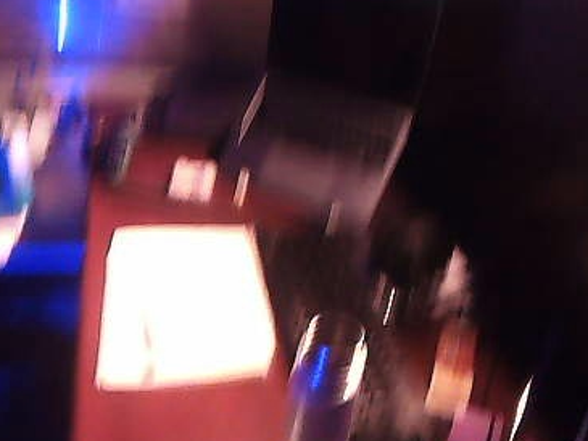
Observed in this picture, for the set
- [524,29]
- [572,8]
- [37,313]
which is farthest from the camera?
[37,313]

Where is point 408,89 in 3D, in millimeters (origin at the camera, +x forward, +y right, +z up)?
(1316, 204, 233)

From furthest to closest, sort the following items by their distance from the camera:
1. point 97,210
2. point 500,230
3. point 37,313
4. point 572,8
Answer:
1. point 37,313
2. point 97,210
3. point 500,230
4. point 572,8

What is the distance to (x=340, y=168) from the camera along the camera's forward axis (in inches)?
51.22

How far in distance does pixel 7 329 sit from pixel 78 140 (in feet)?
1.614

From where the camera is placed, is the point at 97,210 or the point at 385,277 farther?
the point at 97,210

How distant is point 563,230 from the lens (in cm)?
86.0

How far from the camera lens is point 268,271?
1084 millimetres

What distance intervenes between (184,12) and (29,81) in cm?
37.0

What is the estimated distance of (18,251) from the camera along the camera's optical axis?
4.413 feet

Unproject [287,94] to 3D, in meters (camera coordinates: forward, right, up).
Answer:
(1.381, -0.012, 0.236)

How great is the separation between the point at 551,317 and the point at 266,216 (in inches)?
20.34

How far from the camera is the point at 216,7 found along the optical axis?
1609 mm

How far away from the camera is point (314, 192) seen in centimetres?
129.3

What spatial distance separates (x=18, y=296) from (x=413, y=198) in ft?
2.486

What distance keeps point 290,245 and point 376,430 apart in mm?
389

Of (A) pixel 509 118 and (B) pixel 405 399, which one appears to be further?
(A) pixel 509 118

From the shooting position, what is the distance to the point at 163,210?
1230 millimetres

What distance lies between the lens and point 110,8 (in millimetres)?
1575

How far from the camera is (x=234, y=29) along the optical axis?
5.380 ft

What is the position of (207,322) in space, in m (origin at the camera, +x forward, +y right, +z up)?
(0.991, -0.118, -0.139)

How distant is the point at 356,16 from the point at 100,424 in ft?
2.694

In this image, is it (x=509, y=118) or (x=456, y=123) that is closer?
(x=509, y=118)
